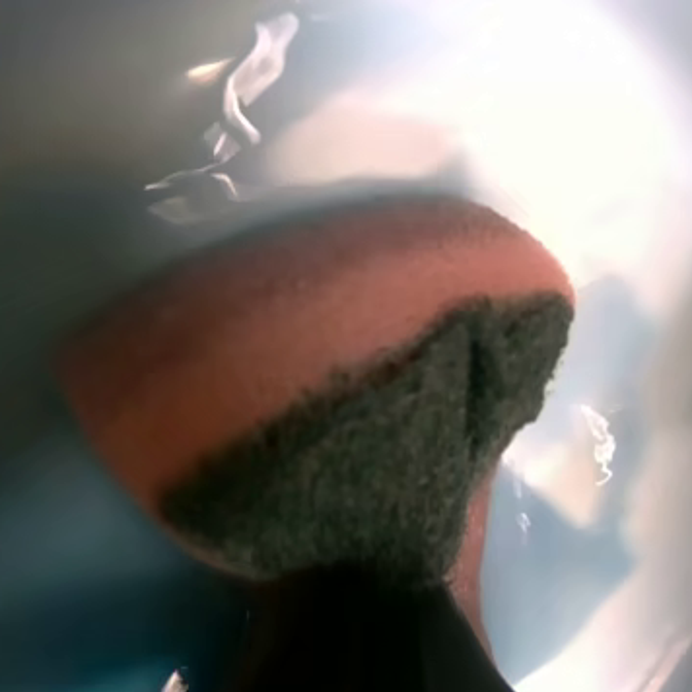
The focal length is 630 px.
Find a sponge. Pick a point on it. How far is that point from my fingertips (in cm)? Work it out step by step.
Where the fingertips would meet: pixel (372, 575), depth ≈ 9.5 cm
Sponge: pixel (304, 387), depth ≈ 7.8 cm
Ahead = object depth - fingertip depth = 7.8 - 9.5 = -1.7 cm
Right of the fingertips ≈ -0.8 cm
Down from the fingertips ≈ -2.9 cm
Distance = √(ahead² + right² + down²) = √((-1.7)² + (-0.8)² + (-2.9)²) = 3.5 cm
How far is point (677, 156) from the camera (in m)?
0.10
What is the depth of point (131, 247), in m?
0.07
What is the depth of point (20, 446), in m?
0.07
